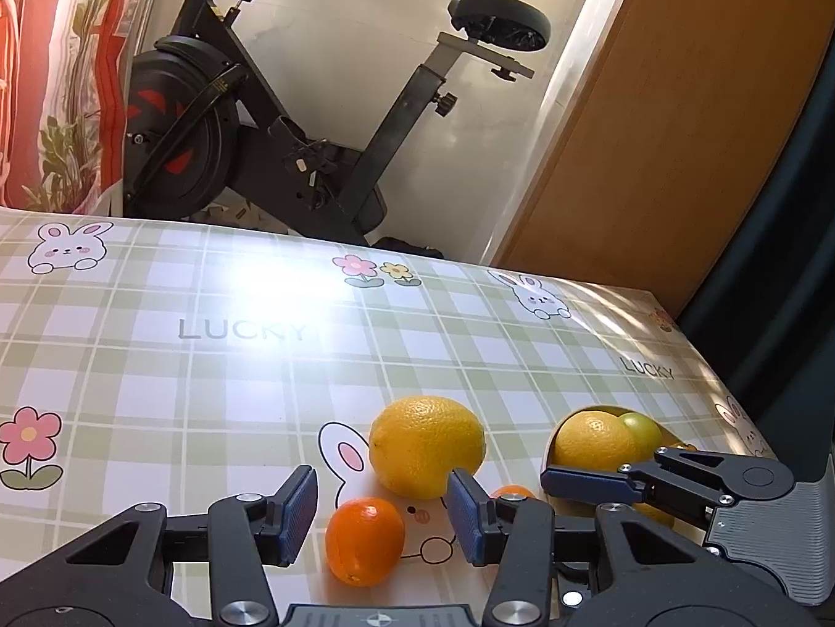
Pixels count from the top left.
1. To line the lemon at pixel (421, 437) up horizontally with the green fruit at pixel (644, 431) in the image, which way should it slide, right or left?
right
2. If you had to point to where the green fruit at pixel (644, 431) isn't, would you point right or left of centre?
left
